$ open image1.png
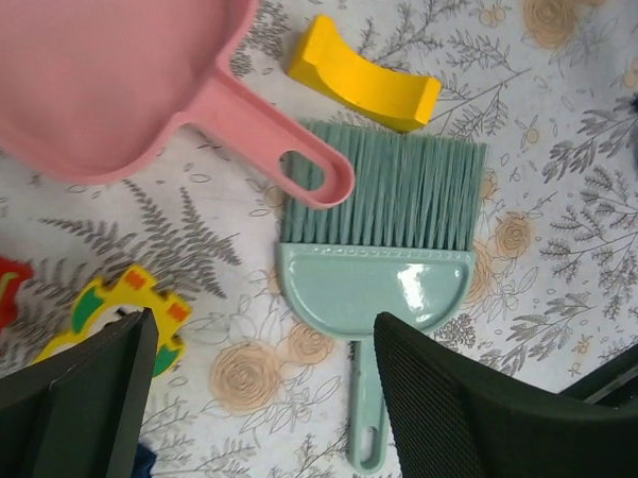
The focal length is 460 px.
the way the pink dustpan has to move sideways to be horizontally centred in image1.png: right.
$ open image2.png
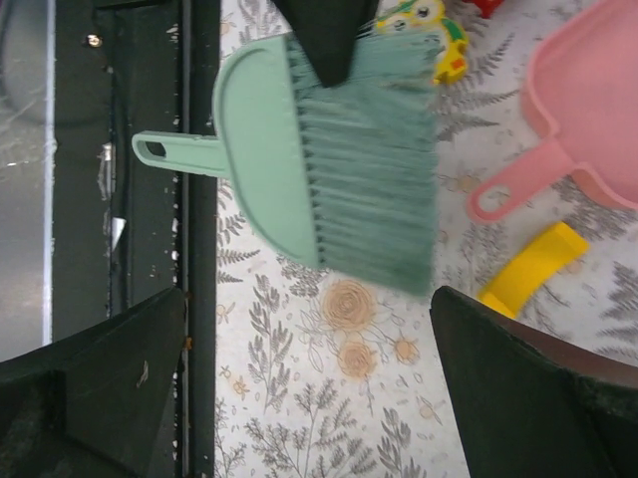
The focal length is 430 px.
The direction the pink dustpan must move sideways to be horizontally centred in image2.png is left.
